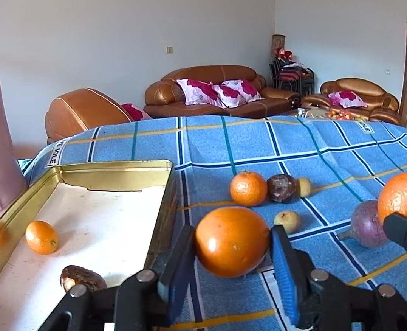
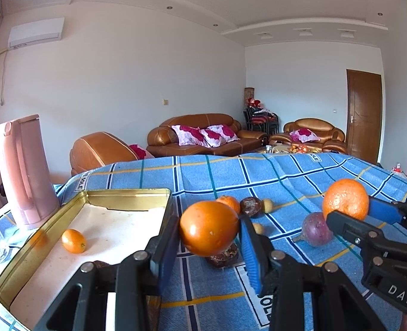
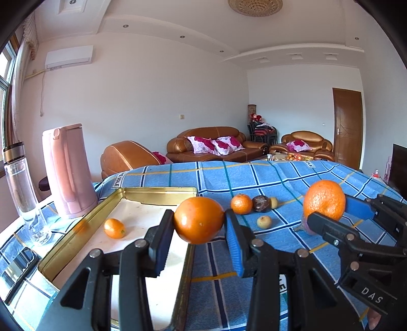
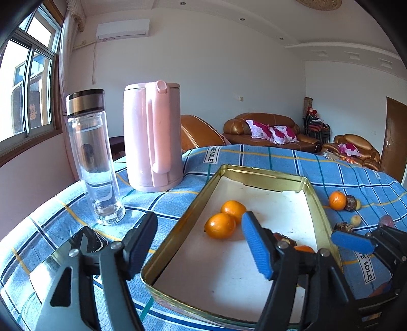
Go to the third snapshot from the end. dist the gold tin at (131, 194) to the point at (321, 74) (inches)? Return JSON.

{"answer_in": 177.2}

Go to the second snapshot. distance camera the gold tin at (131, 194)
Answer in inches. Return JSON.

{"answer_in": 12.5}

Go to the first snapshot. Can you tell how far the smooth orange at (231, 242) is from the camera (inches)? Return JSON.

{"answer_in": 3.8}

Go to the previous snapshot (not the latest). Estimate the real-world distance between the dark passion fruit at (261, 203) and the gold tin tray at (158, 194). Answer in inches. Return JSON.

{"answer_in": 9.1}

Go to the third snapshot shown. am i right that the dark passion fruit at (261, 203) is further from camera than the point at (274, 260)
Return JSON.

{"answer": true}

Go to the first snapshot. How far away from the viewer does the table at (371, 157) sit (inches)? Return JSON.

{"answer_in": 13.6}

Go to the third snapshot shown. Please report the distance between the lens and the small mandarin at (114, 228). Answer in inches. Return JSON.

{"answer_in": 8.8}

